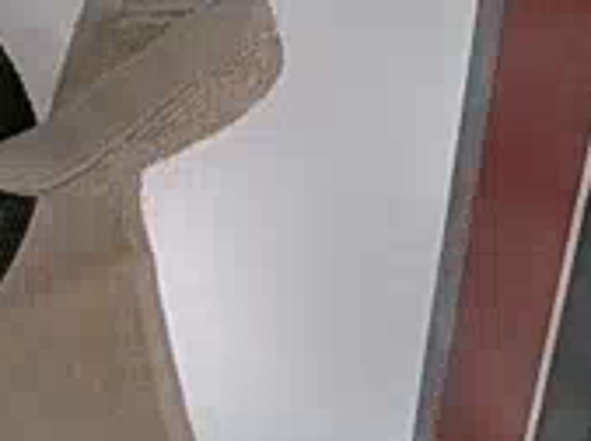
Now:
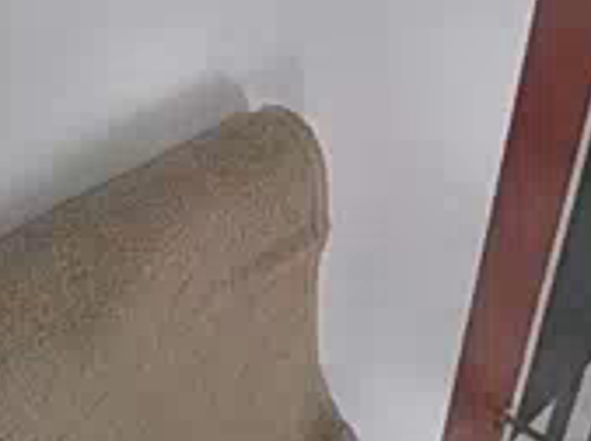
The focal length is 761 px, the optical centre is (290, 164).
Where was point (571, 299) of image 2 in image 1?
[575, 364]
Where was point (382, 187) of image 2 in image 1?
[303, 377]
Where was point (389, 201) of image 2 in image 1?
[312, 386]
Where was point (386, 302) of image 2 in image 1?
out of view
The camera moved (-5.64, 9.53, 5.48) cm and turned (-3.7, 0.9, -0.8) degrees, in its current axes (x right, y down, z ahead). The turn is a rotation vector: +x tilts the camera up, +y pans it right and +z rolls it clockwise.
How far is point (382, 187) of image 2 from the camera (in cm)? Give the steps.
Match in image 1: (303, 377)
Lens distortion: small
Corrected for the turn = (303, 377) rotated by (3.7, -0.9, 0.8) degrees = (288, 325)
Disparity in y = 325 - 187 = 138 px
Pixels from centre = 325 - 164 = 161 px
Depth = (focal length * move down - pixels from centre * move ahead) / disparity = (761 * 9.53 - 161 * 5.48) / 138 = (7252.33 - 882.28) / 138 = 6370.05 / 138 = 46.2 cm
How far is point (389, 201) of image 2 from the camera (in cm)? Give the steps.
Match in image 1: (312, 386)
Lens distortion: small
Corrected for the turn = (312, 386) rotated by (3.7, -0.9, 0.8) degrees = (297, 334)
Disparity in y = 334 - 201 = 133 px
Pixels from centre = 334 - 164 = 170 px
Depth = (focal length * move down - pixels from centre * move ahead) / disparity = (761 * 9.53 - 170 * 5.48) / 133 = (7252.33 - 931.6) / 133 = 6320.73 / 133 = 47.5 cm
